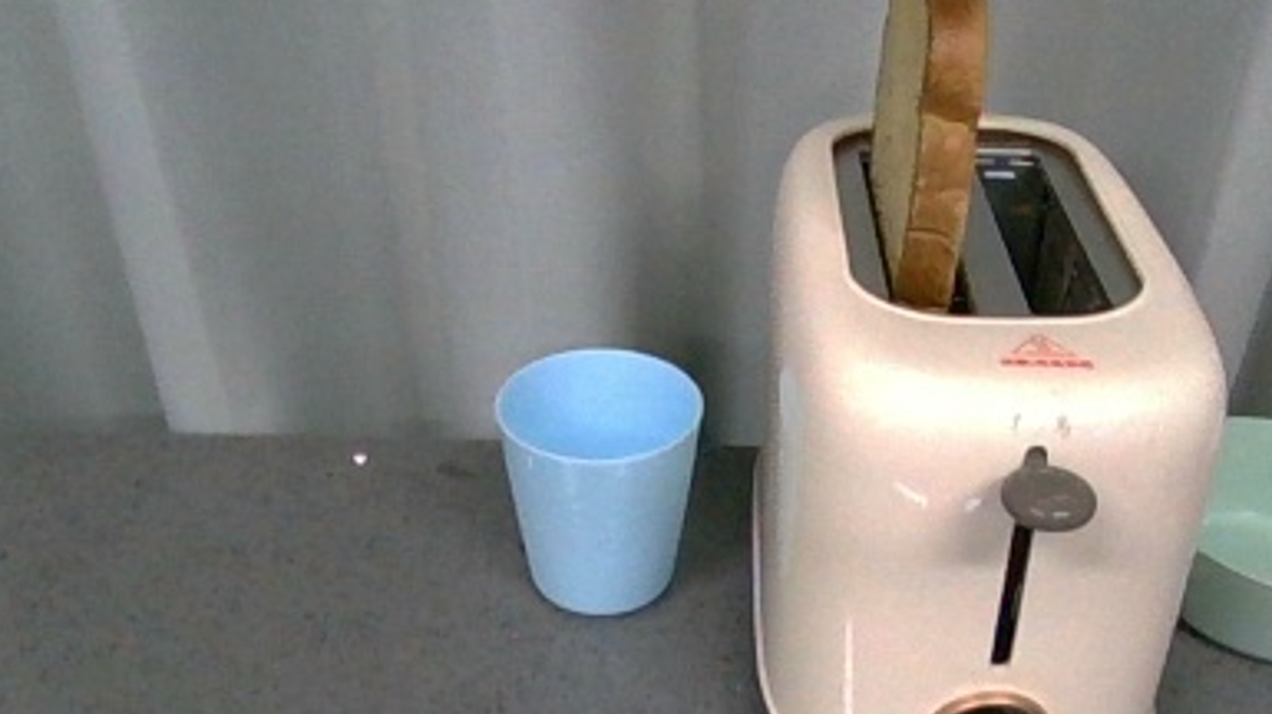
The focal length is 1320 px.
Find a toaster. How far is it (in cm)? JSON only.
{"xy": [979, 471], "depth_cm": 35.5}
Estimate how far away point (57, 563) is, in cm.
54.3
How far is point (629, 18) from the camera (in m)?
0.527
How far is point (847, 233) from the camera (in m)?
0.427
